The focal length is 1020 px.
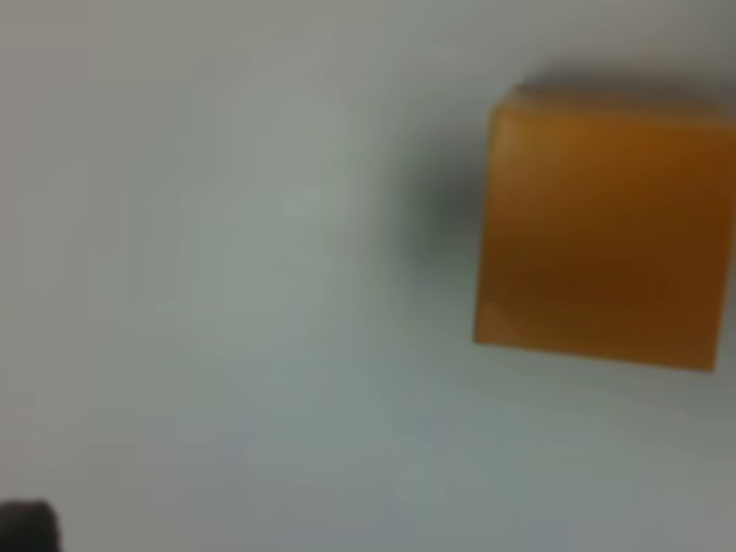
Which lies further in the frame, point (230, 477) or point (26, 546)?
point (230, 477)

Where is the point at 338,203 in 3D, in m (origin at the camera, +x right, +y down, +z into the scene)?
(-0.006, -0.015, 0.213)

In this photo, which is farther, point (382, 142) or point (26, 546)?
point (382, 142)

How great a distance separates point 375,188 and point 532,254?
0.051m

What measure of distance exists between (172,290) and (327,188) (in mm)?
42

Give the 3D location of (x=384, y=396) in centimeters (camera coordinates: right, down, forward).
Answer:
(0.3, 2.6, 21.9)

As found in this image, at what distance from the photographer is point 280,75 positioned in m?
0.210

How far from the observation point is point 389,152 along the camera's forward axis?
208 mm

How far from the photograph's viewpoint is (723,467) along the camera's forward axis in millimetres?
207

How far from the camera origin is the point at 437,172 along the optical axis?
0.207 metres

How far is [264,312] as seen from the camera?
0.725 feet

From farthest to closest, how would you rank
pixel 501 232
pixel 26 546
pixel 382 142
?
pixel 382 142 > pixel 501 232 > pixel 26 546

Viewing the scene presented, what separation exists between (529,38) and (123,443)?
125 mm

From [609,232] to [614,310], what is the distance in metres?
0.013

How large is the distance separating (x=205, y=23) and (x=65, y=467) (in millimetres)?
105

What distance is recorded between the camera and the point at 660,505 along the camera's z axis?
0.211 m

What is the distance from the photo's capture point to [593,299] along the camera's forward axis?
0.551 feet

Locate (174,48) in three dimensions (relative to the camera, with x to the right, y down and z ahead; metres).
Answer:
(-0.040, -0.047, 0.214)

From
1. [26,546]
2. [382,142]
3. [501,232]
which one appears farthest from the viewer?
[382,142]

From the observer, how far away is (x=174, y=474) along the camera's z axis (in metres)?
0.233

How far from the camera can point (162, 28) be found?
213 mm

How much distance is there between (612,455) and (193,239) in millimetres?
99
